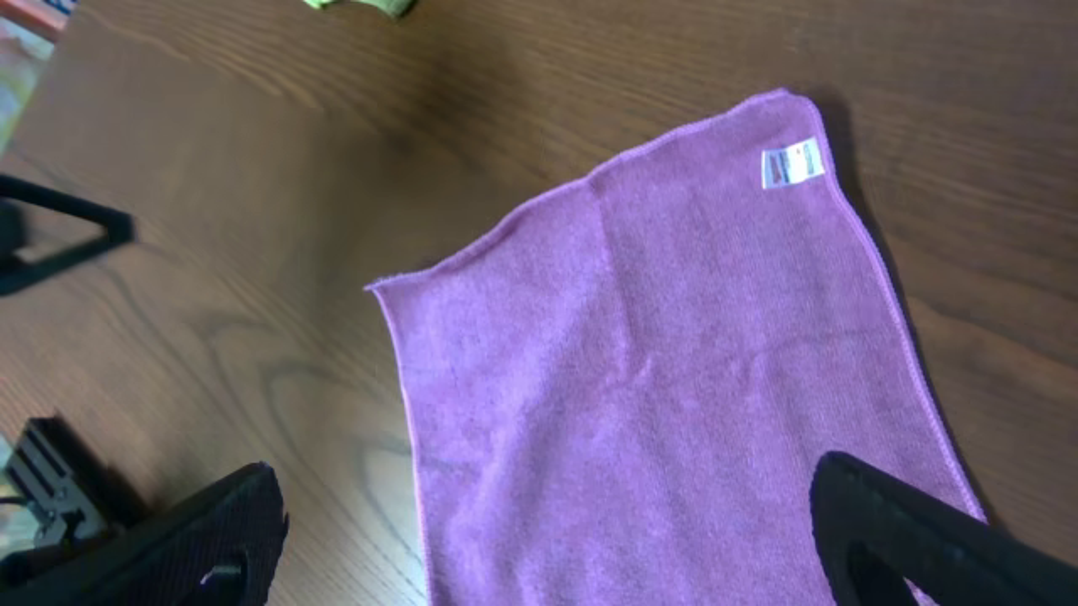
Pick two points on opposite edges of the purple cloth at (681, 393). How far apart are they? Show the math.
Actual span ≈ 30.6 cm
Endpoints: (420, 497), (898, 308)
Span in the image = sqrt((898 - 420)^2 + (497 - 308)^2) = 514 px
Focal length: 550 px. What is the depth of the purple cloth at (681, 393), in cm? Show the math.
Depth = focal length * actual span / span in the image = 550 * 30.6 / 514 = 32.7 cm
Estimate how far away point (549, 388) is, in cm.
34.6
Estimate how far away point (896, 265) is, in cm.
28.5
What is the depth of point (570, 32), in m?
0.392
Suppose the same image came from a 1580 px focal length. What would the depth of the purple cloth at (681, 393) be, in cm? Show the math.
Depth = focal length * actual span / span in the image = 1580 * 30.6 / 514 = 94.1 cm
